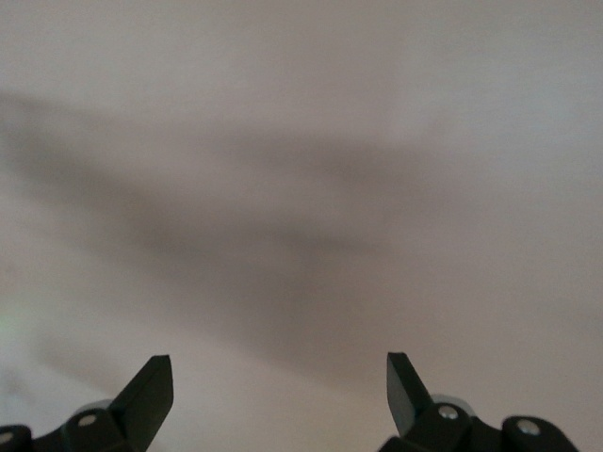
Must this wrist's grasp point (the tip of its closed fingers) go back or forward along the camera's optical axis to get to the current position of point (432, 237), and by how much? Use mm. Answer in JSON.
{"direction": "forward", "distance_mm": 211}

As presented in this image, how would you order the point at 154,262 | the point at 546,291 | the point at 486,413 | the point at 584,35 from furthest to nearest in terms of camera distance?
the point at 154,262 > the point at 486,413 > the point at 546,291 > the point at 584,35

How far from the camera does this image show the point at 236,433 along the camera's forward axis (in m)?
0.537

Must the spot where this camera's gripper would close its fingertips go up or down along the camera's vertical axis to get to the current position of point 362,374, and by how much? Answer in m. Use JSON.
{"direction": "down", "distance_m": 0.119}

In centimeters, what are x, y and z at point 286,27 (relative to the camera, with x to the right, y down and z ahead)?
(-1.7, -20.4, 36.9)

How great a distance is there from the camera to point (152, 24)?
41.6cm

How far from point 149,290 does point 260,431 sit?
25.8 cm

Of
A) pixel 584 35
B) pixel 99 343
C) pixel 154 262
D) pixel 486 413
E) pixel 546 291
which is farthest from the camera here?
pixel 99 343

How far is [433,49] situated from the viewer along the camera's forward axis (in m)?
0.332

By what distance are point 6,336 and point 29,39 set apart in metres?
0.513

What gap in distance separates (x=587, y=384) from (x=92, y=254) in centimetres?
63.4

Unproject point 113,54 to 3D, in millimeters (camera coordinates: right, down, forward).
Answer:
(-233, -212, 441)

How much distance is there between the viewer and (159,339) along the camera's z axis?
21.16 inches

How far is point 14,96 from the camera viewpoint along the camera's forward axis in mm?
508

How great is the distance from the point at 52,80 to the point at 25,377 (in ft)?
1.771

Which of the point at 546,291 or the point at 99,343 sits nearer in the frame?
the point at 546,291

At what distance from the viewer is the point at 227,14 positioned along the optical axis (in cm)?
38.5

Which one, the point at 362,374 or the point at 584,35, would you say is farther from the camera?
the point at 362,374

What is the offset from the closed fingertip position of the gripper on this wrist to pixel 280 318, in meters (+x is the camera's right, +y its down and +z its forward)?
(-0.019, 0.056, 0.297)

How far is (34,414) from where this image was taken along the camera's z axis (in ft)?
2.265

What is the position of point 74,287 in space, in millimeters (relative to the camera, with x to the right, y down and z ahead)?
(-359, 95, 567)

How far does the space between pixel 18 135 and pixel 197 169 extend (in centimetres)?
30.1

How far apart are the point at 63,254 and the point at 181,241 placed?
0.224m

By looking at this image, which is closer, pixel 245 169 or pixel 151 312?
pixel 245 169

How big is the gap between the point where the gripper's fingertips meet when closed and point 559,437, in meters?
0.104

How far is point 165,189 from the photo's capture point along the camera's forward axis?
1.532ft

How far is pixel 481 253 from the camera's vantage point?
1.193 ft
